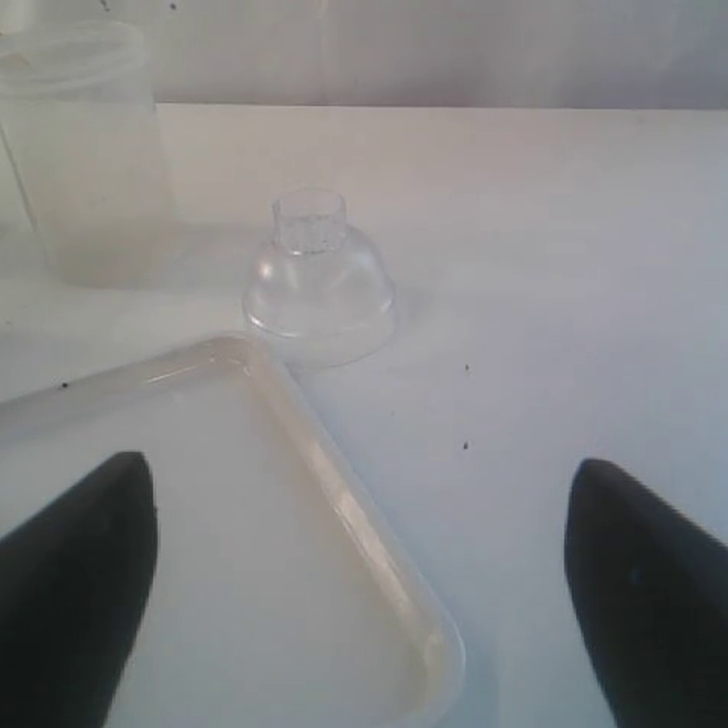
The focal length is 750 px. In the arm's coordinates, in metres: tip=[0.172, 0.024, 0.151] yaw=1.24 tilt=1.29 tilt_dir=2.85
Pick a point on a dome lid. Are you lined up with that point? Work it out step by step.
Dome lid: pixel (320, 279)
Spot straight below the gripper: below the image
Gap right in the image: about -0.027 m
Gap up in the image: about 0.255 m
Image right, in the arm's axes = (cos(yaw), sin(yaw)) = (cos(1.24), sin(1.24)) = (0.325, 0.946)
Image up, in the arm's axes = (-sin(yaw), cos(yaw)) = (-0.946, 0.325)
Move = gap right * image right + gap up * image up = -0.027 * (0.325, 0.946) + 0.255 * (-0.946, 0.325) = (-0.250, 0.057) m
Goal = tip + move = (0.172, 0.024) + (-0.250, 0.057) = (-0.078, 0.081) m
Length of the move = sqrt((-0.250)^2 + 0.057^2) = 0.256 m
Lined up (within 0.02 m)? 0.256 >= 0.02, so no
